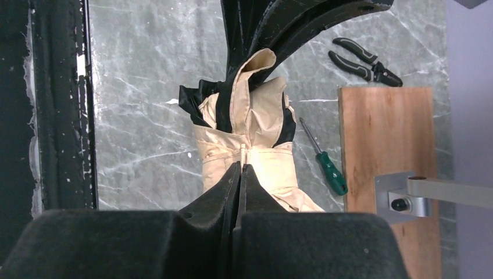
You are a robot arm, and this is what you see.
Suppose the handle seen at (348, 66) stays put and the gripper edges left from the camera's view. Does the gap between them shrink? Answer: no
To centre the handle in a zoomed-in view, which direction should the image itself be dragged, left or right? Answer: left
